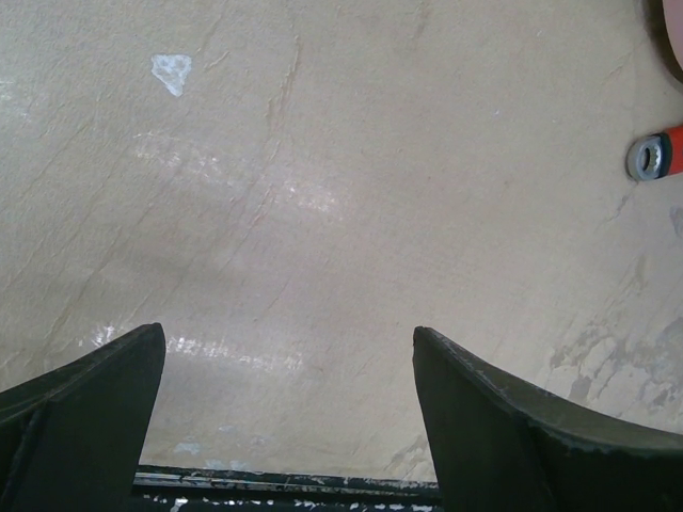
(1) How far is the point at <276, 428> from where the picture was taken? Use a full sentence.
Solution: Measured from the camera, the point at <276, 428> is 25.0 cm away.
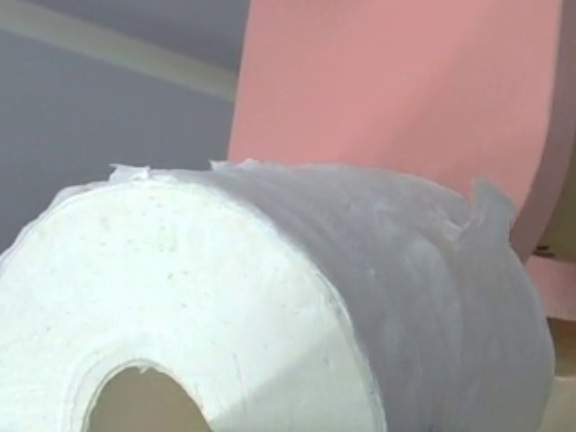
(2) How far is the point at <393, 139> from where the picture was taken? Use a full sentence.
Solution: Measured from the camera, the point at <393, 139> is 29.1 cm away.
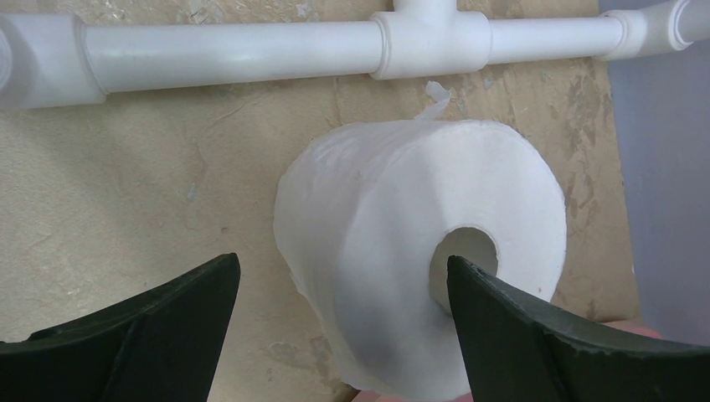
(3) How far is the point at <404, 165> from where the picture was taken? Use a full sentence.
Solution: Measured from the camera, the point at <404, 165> is 11.8 cm away.
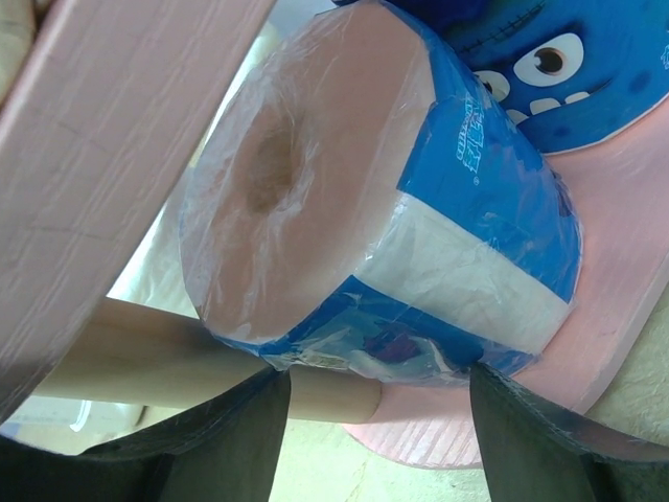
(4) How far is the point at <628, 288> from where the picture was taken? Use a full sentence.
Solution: Measured from the camera, the point at <628, 288> is 14.7 cm away.
